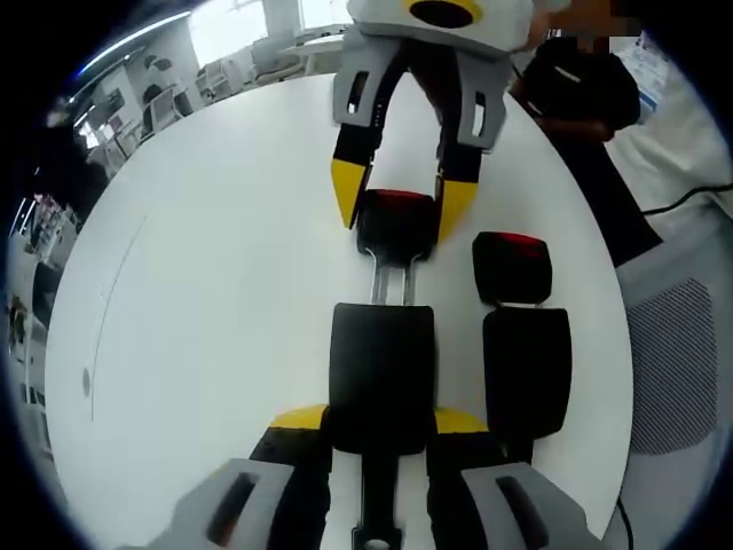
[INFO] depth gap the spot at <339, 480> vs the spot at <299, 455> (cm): 3.9
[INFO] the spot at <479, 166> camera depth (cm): 11.9
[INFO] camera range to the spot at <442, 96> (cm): 10.7
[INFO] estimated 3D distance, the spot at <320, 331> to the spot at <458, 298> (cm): 8.6
